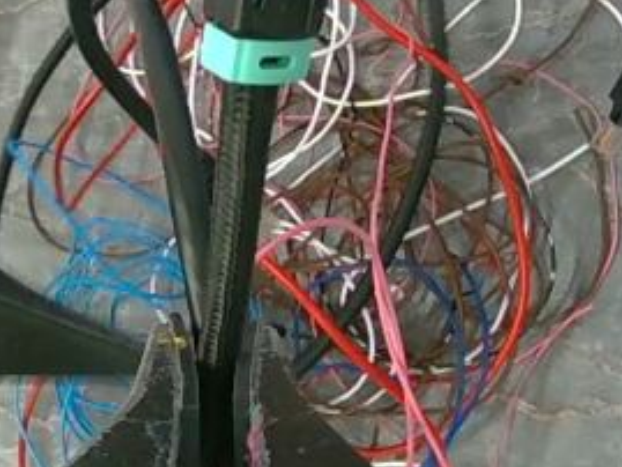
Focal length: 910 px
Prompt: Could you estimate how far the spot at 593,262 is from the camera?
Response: 0.339 m

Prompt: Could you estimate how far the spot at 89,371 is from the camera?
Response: 0.249 m

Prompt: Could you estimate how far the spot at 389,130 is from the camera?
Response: 0.369 m

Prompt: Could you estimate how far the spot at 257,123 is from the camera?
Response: 0.104 m

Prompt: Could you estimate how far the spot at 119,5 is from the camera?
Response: 0.431 m

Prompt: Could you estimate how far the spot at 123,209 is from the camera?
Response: 0.414 m

